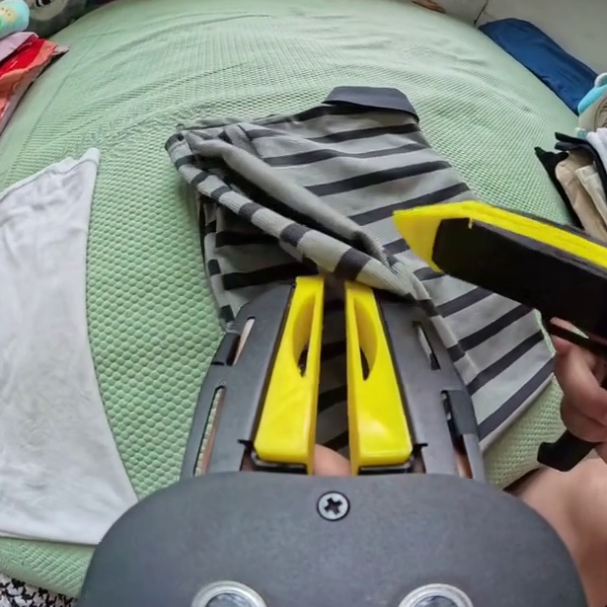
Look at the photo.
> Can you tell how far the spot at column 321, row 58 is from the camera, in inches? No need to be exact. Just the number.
14
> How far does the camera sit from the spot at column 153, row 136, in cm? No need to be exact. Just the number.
26
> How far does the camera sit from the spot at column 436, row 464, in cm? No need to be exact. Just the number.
6
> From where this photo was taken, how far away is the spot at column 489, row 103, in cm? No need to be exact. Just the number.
38
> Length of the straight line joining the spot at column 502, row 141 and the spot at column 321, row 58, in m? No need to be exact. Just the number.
0.34
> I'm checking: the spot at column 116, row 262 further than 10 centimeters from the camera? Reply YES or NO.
YES
